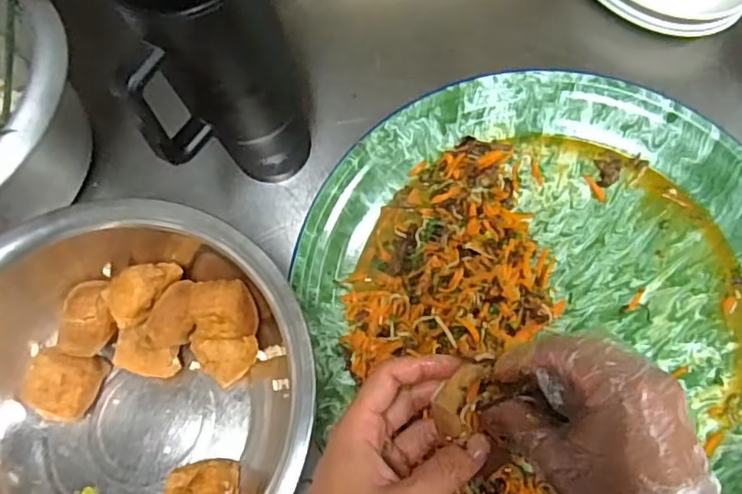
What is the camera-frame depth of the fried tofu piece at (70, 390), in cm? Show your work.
Edges: (74, 355), (46, 420)
Physical size parallel to the image plane ≈ 5.6 cm
Size in pixels = √((74 − 46)² + (420 − 355)²) = 71 px
Focal length ≈ 600 px
Depth = focal length × physical size ÷ size in pixels = 600 × 5.6 ÷ 71 = 47.3 cm
